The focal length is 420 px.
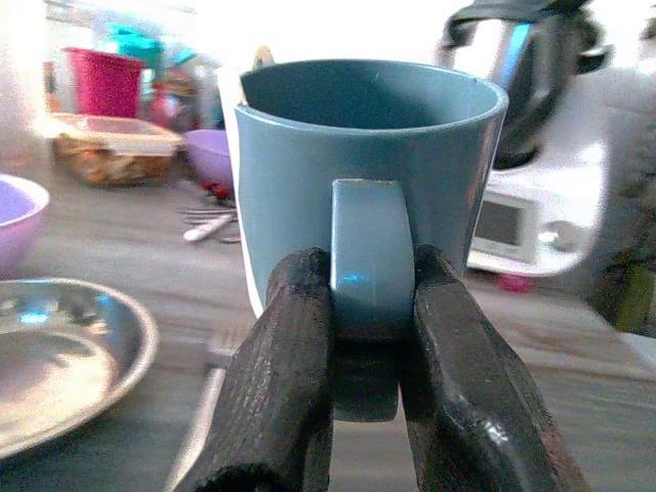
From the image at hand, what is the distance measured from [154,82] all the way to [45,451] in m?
0.63

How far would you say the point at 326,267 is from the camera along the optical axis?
0.275 ft

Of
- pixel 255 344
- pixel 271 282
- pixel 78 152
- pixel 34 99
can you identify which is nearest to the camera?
pixel 255 344

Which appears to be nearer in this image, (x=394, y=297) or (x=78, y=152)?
(x=394, y=297)

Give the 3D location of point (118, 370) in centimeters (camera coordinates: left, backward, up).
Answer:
(10.9, -21.8, -6.9)

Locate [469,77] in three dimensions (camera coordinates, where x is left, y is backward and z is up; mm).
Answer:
(-45, -130, 51)

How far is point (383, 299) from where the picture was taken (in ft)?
0.23

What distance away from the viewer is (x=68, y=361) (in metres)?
0.22

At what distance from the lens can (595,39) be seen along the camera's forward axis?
17.33 inches

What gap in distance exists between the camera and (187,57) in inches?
26.89

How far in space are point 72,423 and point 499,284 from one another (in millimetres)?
394

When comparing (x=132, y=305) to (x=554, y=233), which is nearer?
(x=132, y=305)

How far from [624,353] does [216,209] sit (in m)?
0.43

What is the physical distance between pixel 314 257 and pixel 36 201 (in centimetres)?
29.7

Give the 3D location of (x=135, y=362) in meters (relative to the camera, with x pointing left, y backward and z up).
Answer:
(0.098, -0.214, -0.063)

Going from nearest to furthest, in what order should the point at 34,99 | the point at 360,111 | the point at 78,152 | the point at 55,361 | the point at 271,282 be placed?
1. the point at 271,282
2. the point at 360,111
3. the point at 55,361
4. the point at 34,99
5. the point at 78,152

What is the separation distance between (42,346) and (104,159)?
0.32 metres

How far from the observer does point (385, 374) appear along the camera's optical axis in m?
0.08

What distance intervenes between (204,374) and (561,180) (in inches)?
17.22

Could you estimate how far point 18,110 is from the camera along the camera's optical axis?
1.290 feet

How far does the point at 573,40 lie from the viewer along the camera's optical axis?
41.1 centimetres

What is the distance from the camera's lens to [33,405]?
19.3cm
